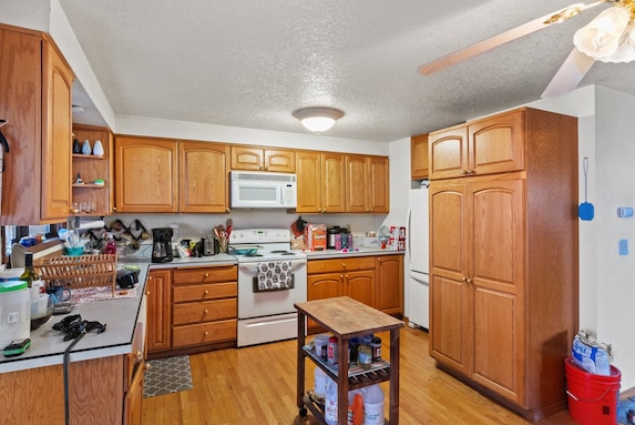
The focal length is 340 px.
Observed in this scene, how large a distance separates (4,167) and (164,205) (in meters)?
2.14

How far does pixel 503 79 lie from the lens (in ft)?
7.80

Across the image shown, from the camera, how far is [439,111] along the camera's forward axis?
3188 millimetres

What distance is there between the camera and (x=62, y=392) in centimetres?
127

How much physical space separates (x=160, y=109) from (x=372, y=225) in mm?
3100

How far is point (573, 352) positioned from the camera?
7.52 ft

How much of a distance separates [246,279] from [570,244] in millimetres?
2789

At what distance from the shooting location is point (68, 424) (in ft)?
4.19

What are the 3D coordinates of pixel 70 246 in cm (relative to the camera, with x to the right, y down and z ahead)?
(-192, 27, 267)

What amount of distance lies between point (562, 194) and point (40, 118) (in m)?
3.01

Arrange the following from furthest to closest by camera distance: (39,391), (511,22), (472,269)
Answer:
(472,269)
(511,22)
(39,391)

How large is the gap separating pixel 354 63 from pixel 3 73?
1.71 metres

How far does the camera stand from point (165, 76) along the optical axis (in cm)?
239

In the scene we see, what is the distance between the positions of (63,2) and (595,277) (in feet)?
11.4

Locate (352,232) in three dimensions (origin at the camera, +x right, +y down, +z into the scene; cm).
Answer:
(51, 29, 479)

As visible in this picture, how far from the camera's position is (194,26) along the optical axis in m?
1.74

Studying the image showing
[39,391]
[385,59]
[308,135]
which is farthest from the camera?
[308,135]

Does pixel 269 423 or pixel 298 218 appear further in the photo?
pixel 298 218

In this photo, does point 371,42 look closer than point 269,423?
Yes

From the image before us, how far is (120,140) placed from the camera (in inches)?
132

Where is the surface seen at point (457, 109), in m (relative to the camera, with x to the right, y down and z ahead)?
(1.30, -0.96, 3.11)

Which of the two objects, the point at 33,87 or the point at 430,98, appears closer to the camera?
the point at 33,87

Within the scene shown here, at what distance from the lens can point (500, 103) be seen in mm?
2938
